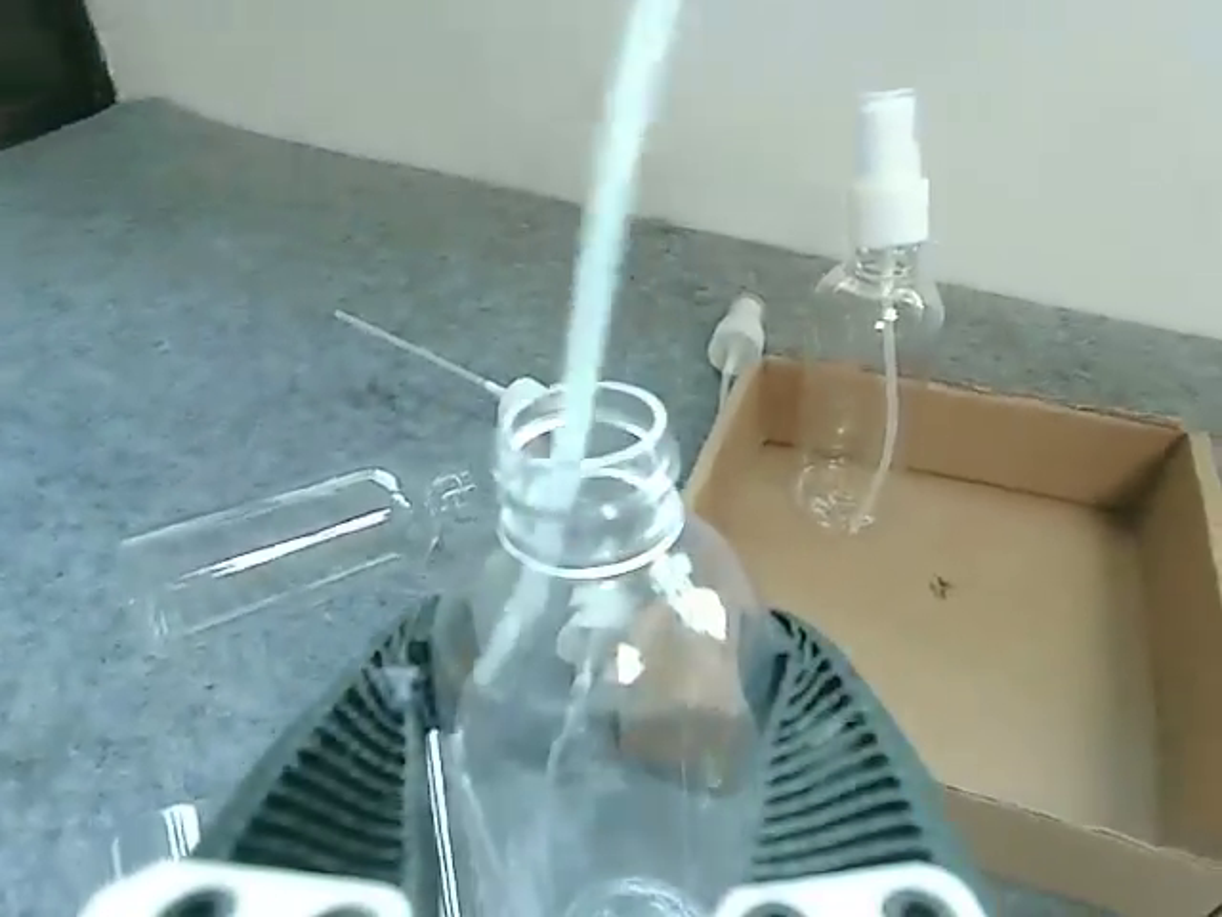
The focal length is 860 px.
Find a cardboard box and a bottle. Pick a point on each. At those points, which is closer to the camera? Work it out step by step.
Cardboard box: at (1024, 602), depth ≈ 28.1 cm
Bottle: at (875, 306), depth ≈ 25.5 cm
Compare the depths: 25.5 < 28.1
Closer: bottle
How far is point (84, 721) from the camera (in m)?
0.260
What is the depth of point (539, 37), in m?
0.471
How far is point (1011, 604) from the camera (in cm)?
28.1
